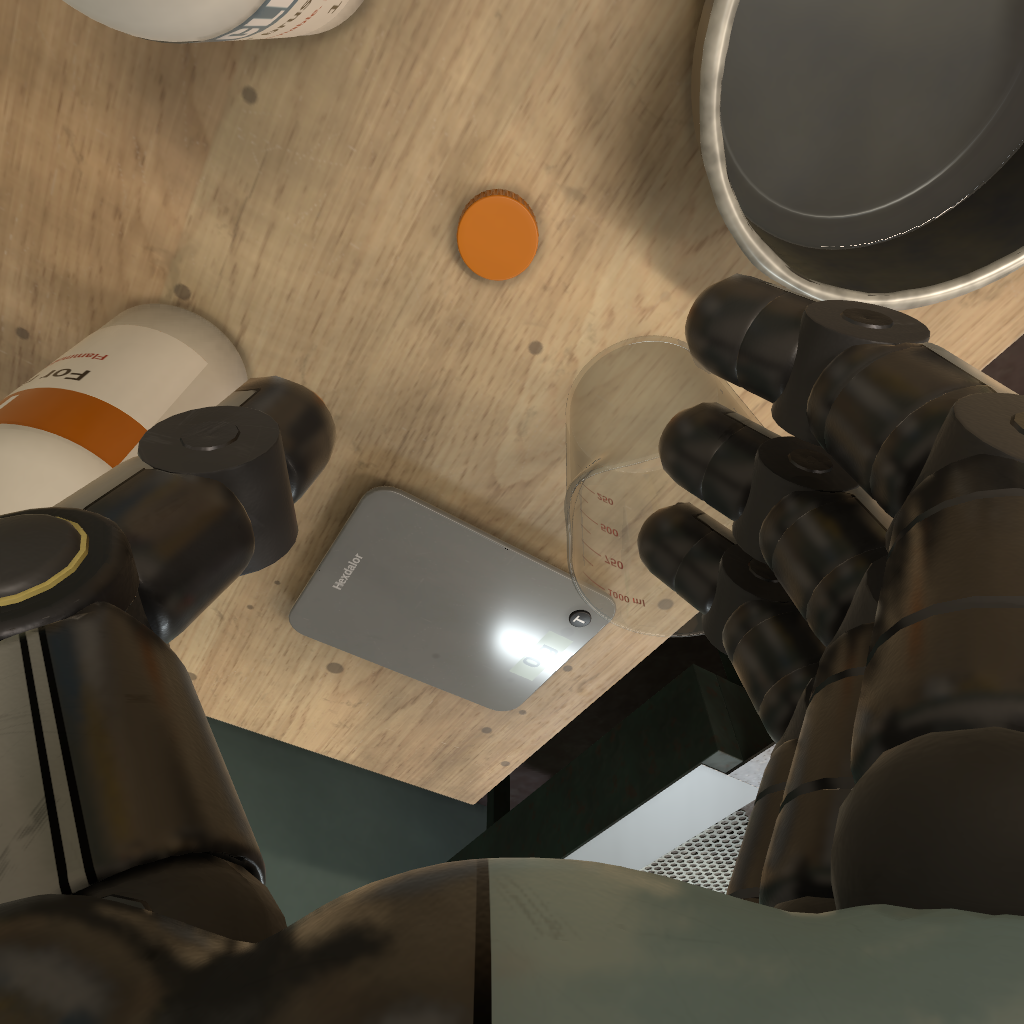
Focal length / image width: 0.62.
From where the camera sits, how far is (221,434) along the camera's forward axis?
0.125 metres

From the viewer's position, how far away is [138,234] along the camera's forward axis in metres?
0.359

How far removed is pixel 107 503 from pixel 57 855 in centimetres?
6.0

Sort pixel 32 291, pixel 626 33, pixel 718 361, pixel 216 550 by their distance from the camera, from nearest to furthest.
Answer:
1. pixel 216 550
2. pixel 718 361
3. pixel 626 33
4. pixel 32 291

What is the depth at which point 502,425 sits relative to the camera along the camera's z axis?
433 mm

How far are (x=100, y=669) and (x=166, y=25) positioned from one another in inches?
7.15

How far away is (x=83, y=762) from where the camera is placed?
0.069 meters

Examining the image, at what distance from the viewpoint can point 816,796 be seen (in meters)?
0.079

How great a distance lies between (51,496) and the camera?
256mm

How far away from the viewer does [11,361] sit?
0.403 metres

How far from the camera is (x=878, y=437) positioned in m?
0.099

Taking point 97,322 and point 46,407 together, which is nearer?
point 46,407

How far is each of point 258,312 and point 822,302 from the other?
1.133ft

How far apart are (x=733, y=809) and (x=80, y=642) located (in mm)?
1093

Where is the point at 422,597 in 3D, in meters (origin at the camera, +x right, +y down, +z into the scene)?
(-0.069, 0.066, 0.503)

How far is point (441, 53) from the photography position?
311mm

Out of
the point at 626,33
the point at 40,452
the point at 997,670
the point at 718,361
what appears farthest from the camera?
the point at 626,33

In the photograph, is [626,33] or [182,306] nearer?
[626,33]

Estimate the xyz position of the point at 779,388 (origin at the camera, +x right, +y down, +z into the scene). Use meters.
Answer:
(0.052, -0.024, 0.125)

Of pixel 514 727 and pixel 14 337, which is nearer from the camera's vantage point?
pixel 14 337

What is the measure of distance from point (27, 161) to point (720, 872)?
1301 millimetres

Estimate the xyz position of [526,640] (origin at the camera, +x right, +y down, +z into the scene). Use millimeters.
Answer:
(12, 106, 533)

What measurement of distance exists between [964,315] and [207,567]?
1.462ft
